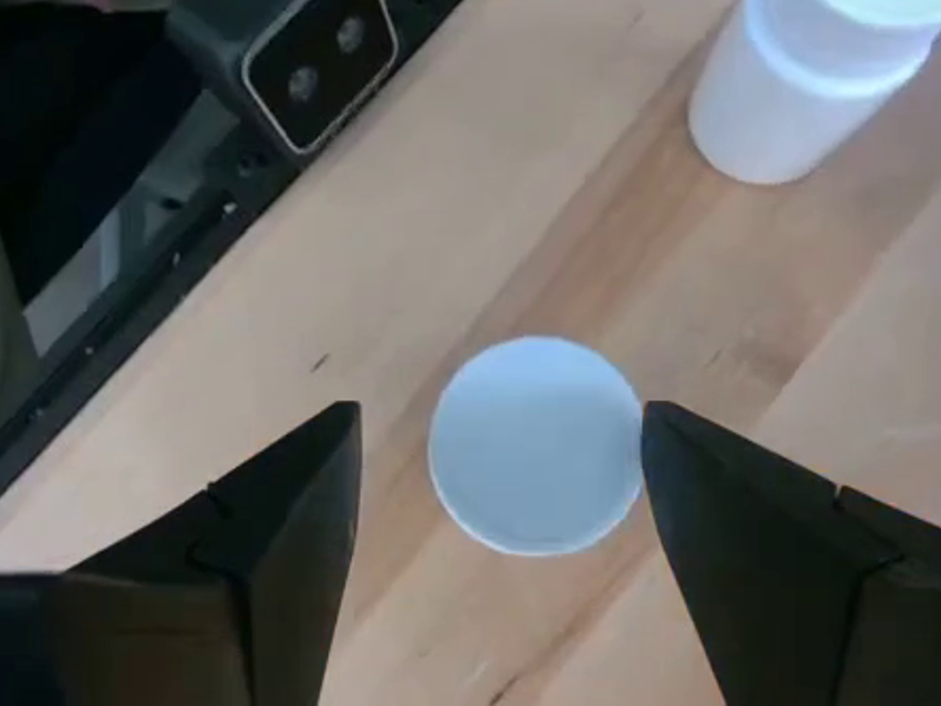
**need to line up on the round cap at (533, 439), how much each way
In centimeters, please.**
Right 0.3 cm; down 0.1 cm.

**Which side would I find the white pill bottle on relative to my fingers, left or right?**
Right.

**Moving forward 6 cm along where it's aimed, does the hand stay short of the white pill bottle? (Y/N)**
N.

**In the eye-in-hand camera, how far vertically is the white pill bottle from the gripper's approach line, in centimeters?**
Up 6.5 cm.

